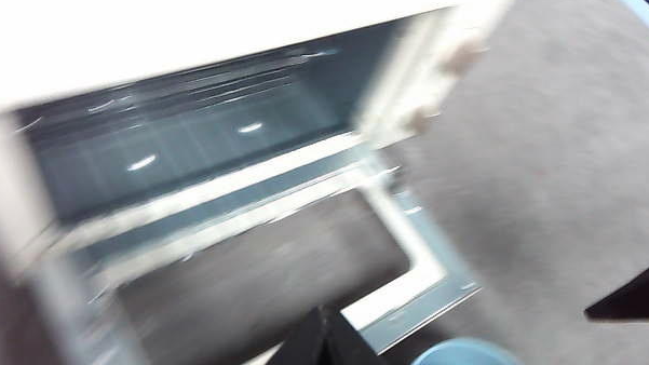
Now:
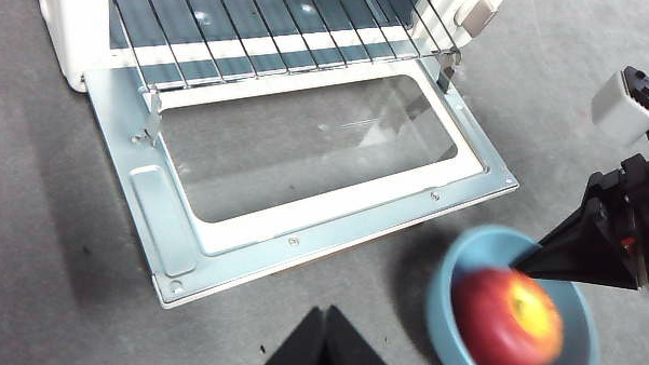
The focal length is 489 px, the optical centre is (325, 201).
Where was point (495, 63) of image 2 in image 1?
[448, 136]
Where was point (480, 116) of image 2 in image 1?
[439, 201]
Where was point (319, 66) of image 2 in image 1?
[267, 205]
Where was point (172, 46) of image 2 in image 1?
[116, 225]
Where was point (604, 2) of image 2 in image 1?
[552, 40]
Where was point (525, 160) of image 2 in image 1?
[487, 238]
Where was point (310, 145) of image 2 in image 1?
[271, 273]
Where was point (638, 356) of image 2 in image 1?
out of view
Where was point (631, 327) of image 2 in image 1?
out of view
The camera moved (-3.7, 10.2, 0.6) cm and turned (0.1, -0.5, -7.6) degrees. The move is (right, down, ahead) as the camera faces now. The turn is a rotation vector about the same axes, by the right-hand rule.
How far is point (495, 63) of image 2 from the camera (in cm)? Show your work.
In image 1: (448, 136)
Lens distortion: small
With the camera's turn undone = (448, 136) rotated by (-0.1, 0.5, 7.6) degrees = (460, 154)
Shift in y = 154 - 63 = 91 px
Pixels from centre = 154 - 201 = -47 px
Depth = (focal length * move down - pixels from centre * move ahead) / shift = (489 * 10.2 - (-47) * 0.6) / 91 = (4987.8 - (-28.2)) / 91 = 5016 / 91 = 55.1 cm
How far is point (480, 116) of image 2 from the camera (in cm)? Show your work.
In image 1: (439, 201)
Lens distortion: small
With the camera's turn undone = (439, 201) rotated by (-0.1, 0.5, 7.6) degrees = (442, 217)
Shift in y = 217 - 116 = 101 px
Pixels from centre = 217 - 201 = 16 px
Depth = (focal length * move down - pixels from centre * move ahead) / shift = (489 * 10.2 - 16 * 0.6) / 101 = (4987.8 - 9.6) / 101 = 4978.2 / 101 = 49.3 cm
